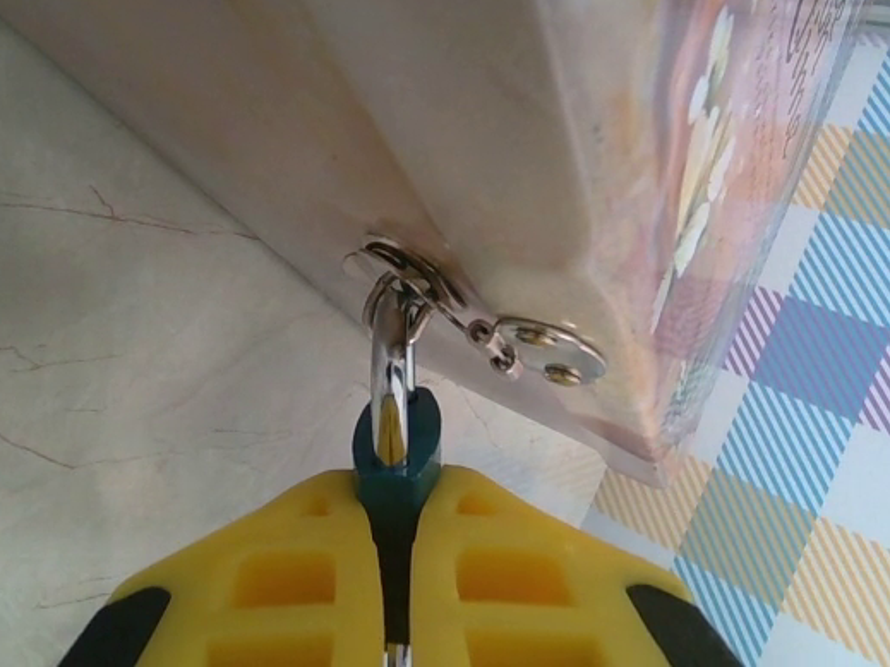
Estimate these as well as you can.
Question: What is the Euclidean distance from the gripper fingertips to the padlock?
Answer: 0.7 inches

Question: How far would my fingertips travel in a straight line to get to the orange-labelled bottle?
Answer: orange-labelled bottle not visible

